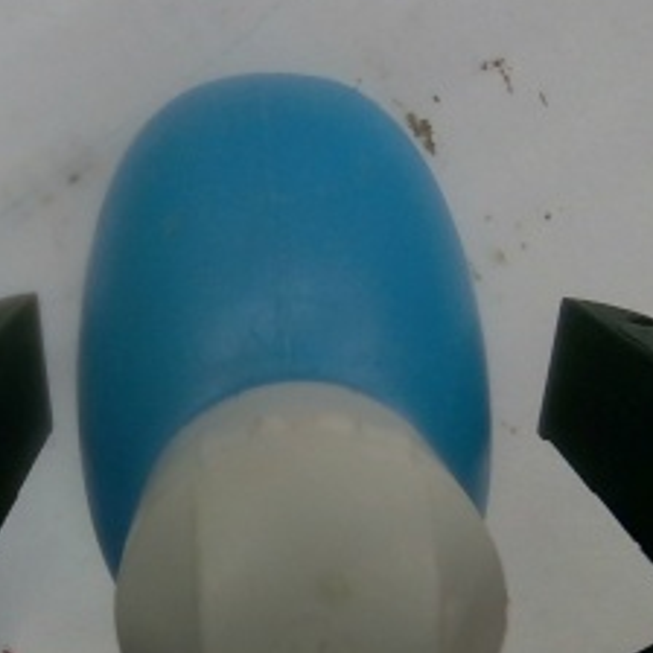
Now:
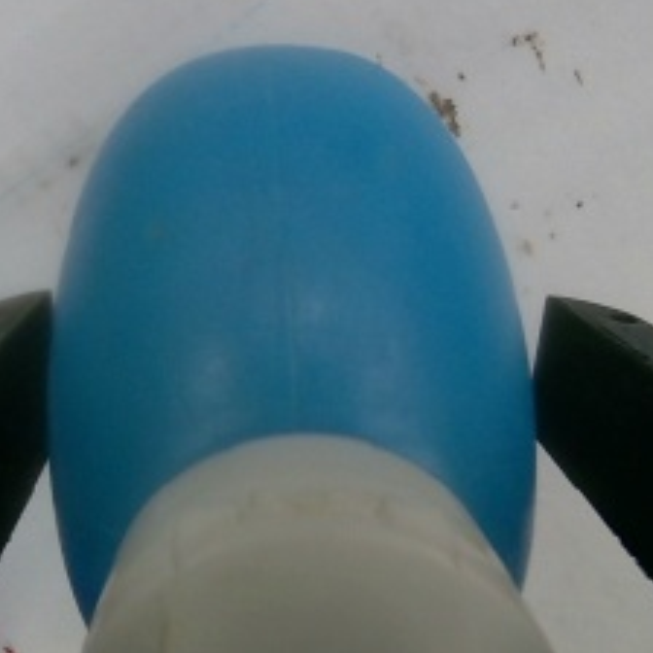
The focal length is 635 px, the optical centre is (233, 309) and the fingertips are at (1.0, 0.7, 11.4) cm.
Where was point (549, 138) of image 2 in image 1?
[518, 155]
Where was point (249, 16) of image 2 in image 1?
[238, 43]
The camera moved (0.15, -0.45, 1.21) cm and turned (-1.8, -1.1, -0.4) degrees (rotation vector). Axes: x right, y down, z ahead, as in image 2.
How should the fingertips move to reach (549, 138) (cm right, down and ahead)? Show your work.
In image 1: (518, 155)
Lens distortion: small
Without the rotation = (518, 155) rotated by (1.8, 1.1, 0.4) degrees = (536, 134)
Disparity in x = 536 - 549 = -13 px
Pixels from centre = 536 - 233 = 303 px
Depth = (focal length × move right - pixels from centre × move ahead) / disparity = (635 × 0.15 - 303 × 1.21) / (-13) = (95.25 - 366.63) / (-13) = -271.38 / (-13) = 20.9 cm
Right of the camera = (x - centre x) × depth / focal length = (549 - 233) × 20.9 / 635 = 10.4 cm
Down from the camera = (y - centre y) × depth / focal length = (138 - 309) × 20.9 / 635 = -5.6 cm
Offset = (right, down, depth) - fingertips = (10.4, -5.6, 20.9) - (1.0, 0.7, 11.4) = (9.4, -6.3, 9.5) cm
Would the fingertips close on that exact spot? no
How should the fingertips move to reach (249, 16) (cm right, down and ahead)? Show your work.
In image 1: (238, 43)
Lens distortion: small
Without the rotation = (238, 43) rotated by (1.8, 1.1, 0.4) degrees = (252, 19)
Disparity in x = 252 - 249 = 3 px, too small to triangulate
Depth ≈ 20.2 cm
Right of the camera = (x - centre x) × depth / focal length = (249 - 233) × 20.2 / 635 = 0.5 cm
Down from the camera = (y - centre y) × depth / focal length = (16 - 309) × 20.2 / 635 = -9.3 cm
Offset = (right, down, depth) - fingertips = (0.5, -9.3, 20.2) - (1.0, 0.7, 11.4) = (-0.5, -10.0, 8.8) cm
Would the fingertips close on that exact spot? no
